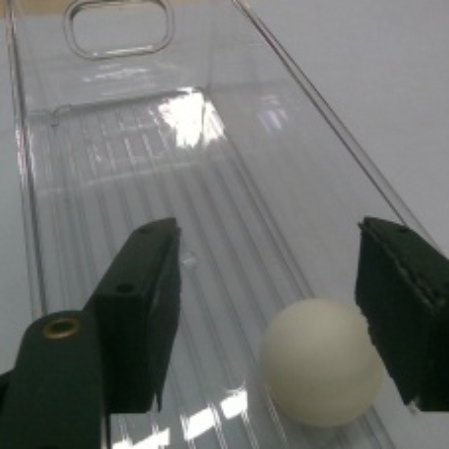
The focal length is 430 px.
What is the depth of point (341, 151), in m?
0.24
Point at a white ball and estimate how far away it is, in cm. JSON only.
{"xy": [321, 360], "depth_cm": 12.9}
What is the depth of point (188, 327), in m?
0.17
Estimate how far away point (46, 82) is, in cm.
23.4
